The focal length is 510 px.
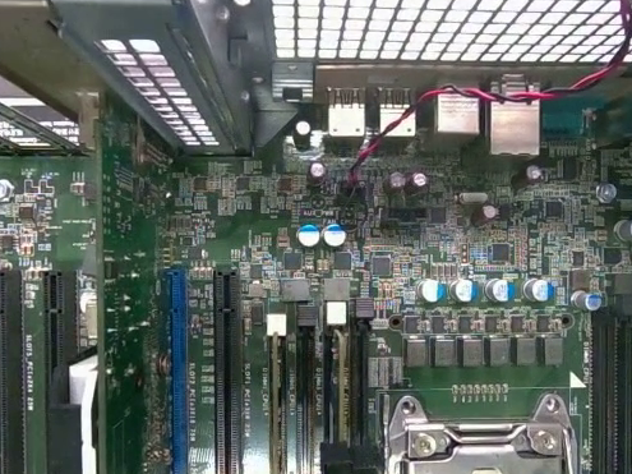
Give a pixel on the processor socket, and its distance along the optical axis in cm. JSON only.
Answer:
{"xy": [484, 449], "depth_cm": 18.4}

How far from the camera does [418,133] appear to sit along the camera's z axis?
183 mm

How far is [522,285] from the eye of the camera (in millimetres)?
193

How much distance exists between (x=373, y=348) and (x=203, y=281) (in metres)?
0.07

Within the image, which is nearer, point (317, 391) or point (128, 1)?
point (128, 1)

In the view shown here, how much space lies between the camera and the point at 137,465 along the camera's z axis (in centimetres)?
13.6

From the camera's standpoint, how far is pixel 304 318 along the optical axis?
171mm

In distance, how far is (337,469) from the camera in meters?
0.13

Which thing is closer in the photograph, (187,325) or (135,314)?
(135,314)

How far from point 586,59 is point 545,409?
0.12 metres

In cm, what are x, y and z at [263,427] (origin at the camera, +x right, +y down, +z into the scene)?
(-2.0, 7.2, 18.6)

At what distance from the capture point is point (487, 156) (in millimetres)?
171

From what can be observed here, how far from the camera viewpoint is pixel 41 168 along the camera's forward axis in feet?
0.62

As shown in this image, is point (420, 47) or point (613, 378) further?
point (613, 378)

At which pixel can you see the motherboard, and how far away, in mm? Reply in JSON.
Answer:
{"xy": [446, 226], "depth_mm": 194}

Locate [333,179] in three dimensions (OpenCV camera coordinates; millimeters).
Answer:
(7, -21, 193)

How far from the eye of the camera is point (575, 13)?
0.13 metres

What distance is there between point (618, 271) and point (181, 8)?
18.5 cm

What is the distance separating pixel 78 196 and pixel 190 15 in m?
0.12
